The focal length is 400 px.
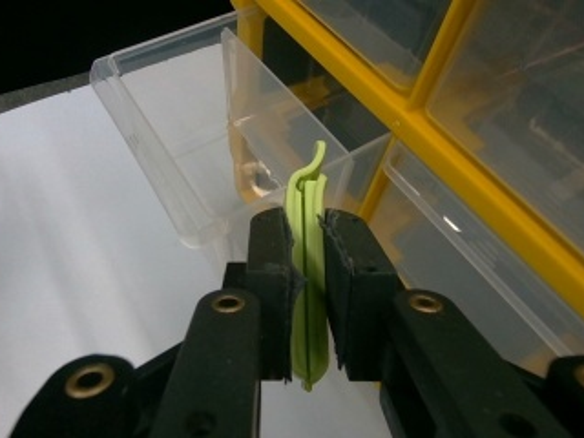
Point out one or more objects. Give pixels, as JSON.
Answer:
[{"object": "thin lime-green plastic clip", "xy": [307, 274]}, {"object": "clear plastic drawer", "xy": [177, 128]}]

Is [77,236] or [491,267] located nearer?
[491,267]

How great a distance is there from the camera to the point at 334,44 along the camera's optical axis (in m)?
0.193

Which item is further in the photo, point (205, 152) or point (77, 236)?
point (77, 236)

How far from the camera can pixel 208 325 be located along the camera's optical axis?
62mm

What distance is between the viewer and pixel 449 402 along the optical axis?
5.0cm

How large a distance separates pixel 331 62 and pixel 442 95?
0.061 meters

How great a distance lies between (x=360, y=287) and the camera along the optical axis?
2.89 inches

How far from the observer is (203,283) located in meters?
0.343

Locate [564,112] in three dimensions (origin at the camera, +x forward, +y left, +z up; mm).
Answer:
(126, -84, 33)

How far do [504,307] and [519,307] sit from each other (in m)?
0.012

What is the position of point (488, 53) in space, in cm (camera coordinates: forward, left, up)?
(13.6, -6.6, 5.5)

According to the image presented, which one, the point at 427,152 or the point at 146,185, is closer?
the point at 427,152

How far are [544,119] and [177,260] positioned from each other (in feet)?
0.973

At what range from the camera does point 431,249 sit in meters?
0.201

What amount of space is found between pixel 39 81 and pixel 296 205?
4.614 feet

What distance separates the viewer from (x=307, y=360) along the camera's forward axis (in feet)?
0.274

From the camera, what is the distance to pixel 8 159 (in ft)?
1.295
